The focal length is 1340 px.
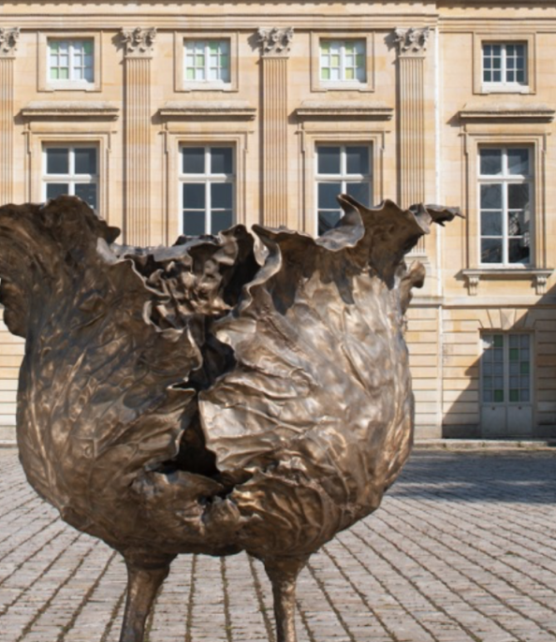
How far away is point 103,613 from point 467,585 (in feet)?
8.04

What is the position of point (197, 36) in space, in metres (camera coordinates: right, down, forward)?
(-2.05, -7.21, 33.67)

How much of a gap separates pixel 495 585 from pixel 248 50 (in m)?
26.8

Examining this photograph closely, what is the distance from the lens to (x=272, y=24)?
33.7 metres

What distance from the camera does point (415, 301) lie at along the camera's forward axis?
33284 mm

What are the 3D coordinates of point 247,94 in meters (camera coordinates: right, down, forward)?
(-0.77, -5.73, 33.65)

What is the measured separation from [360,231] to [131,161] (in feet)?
96.6

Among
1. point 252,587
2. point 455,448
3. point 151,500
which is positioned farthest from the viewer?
point 455,448

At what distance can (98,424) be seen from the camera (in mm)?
4149

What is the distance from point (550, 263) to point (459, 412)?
436cm

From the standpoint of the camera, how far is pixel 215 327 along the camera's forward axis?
411cm

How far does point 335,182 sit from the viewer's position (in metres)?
34.0

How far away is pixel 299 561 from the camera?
4.38 meters

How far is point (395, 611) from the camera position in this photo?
7.42 meters

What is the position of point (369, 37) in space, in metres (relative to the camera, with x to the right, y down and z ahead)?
(2.30, -7.15, 33.81)

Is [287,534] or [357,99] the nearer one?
[287,534]

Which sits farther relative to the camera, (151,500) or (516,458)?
(516,458)

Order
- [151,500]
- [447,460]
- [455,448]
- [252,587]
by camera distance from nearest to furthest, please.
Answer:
[151,500]
[252,587]
[447,460]
[455,448]

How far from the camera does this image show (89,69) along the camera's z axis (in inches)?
1326

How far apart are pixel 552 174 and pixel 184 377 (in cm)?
3077

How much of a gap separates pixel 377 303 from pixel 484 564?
541 cm

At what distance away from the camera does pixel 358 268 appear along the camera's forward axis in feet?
14.3
